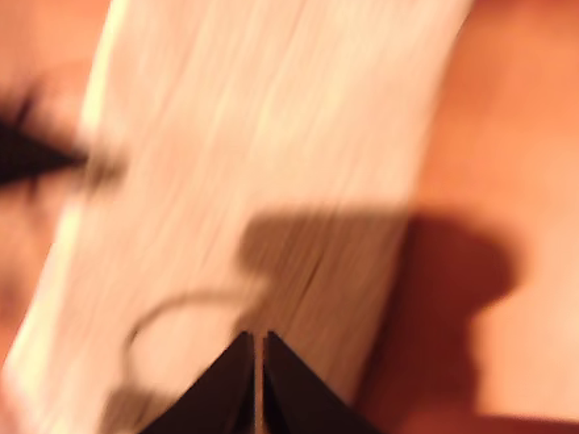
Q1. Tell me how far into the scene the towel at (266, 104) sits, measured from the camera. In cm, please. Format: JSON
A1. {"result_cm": 23.6}

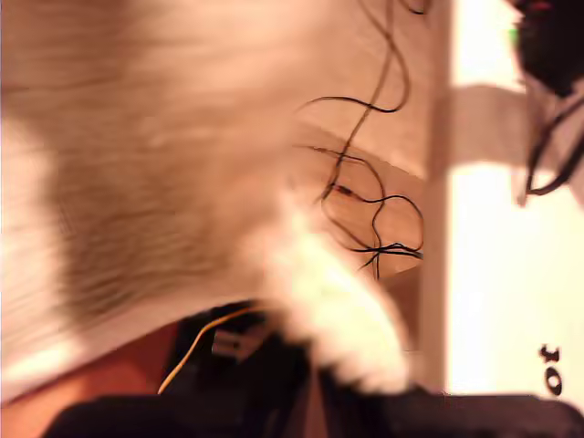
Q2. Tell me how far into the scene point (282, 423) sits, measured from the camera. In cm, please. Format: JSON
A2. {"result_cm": 8.1}

